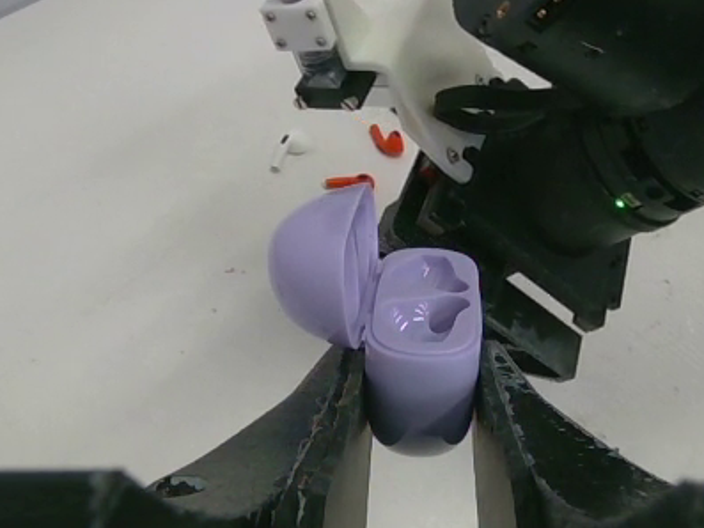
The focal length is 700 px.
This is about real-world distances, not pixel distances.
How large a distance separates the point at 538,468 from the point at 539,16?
0.108 m

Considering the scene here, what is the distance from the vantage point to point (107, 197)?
0.448 m

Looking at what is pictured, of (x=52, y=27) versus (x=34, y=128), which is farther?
(x=52, y=27)

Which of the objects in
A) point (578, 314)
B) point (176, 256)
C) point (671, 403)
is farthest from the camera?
point (176, 256)

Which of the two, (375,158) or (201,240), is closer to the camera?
(201,240)

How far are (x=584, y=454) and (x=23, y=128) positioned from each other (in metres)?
0.479

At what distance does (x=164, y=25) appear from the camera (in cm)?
53.8

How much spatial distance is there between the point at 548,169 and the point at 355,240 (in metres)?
0.130

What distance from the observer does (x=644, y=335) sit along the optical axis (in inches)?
15.51

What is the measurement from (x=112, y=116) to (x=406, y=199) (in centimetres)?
30.8

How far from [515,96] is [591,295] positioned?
83 millimetres

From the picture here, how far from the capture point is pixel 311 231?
0.122 m

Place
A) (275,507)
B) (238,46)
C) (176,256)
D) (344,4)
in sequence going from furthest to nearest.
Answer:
(238,46) > (176,256) > (344,4) > (275,507)

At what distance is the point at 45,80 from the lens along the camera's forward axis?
50.4 cm

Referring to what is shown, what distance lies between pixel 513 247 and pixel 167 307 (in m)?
0.230

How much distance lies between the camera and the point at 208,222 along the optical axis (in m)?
0.438

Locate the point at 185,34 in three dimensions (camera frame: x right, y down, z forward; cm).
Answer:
(-12.2, -17.1, 53.2)

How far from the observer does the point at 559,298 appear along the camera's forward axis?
25.9 cm

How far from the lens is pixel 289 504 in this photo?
6.8 cm

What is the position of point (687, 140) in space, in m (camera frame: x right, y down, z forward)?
(0.098, -0.036, 0.194)

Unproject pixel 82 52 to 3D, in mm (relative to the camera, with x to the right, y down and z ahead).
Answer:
(-192, -152, 520)

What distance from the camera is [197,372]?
1.257 ft
